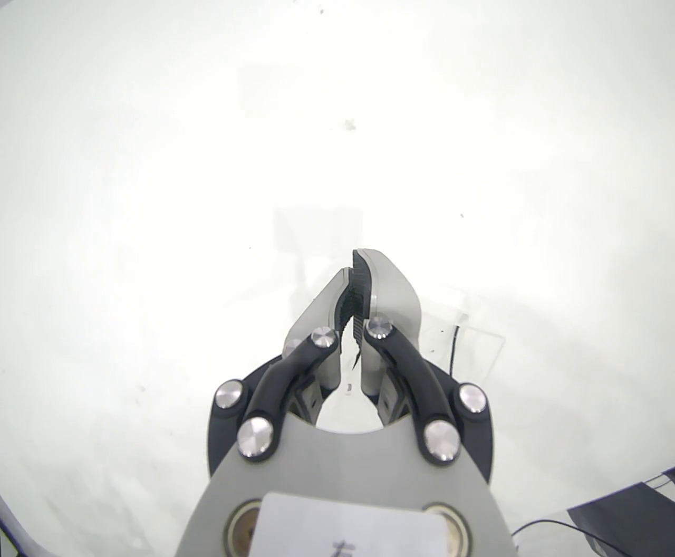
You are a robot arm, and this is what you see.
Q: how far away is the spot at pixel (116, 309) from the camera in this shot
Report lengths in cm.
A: 20.1 centimetres
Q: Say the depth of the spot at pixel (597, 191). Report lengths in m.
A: 0.188 metres
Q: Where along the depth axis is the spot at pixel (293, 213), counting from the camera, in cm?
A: 19.0 centimetres
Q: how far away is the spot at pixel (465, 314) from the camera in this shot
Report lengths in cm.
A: 20.4 centimetres
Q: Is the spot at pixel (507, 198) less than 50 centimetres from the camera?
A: yes
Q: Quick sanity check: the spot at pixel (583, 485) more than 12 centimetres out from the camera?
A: yes
